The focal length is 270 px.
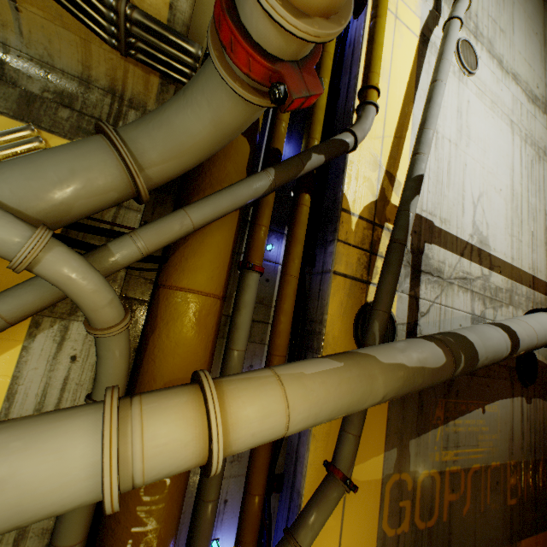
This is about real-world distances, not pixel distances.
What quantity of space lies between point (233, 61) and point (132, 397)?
6.77 ft

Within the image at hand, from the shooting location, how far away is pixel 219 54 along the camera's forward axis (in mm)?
1651

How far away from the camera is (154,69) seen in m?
2.28

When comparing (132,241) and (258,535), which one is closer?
(132,241)

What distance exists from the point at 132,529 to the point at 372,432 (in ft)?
9.78

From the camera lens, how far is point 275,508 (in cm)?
353

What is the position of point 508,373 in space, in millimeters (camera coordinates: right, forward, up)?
(4845, 5648, -2074)

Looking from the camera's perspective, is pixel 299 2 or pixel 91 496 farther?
pixel 91 496

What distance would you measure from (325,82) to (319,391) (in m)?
4.25

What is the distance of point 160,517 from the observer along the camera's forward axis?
7.60ft

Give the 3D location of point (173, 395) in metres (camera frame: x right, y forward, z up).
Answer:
(-0.63, 1.71, -0.76)

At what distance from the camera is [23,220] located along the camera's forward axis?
1.64 meters

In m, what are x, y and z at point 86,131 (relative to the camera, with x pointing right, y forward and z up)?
(-1.74, 2.55, 1.33)

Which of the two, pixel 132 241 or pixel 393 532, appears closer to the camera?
pixel 132 241

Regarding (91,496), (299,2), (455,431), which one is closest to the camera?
(299,2)

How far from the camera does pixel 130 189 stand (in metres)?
2.12

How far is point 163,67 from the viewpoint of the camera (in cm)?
227

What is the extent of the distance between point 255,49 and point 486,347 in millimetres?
3667

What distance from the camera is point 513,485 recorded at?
5.35 m

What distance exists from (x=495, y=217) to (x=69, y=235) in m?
7.64

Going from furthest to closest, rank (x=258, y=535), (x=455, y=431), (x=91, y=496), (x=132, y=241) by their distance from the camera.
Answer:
(x=455, y=431) → (x=258, y=535) → (x=132, y=241) → (x=91, y=496)

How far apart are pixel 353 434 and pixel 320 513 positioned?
0.84 meters

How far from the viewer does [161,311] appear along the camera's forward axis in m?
2.55
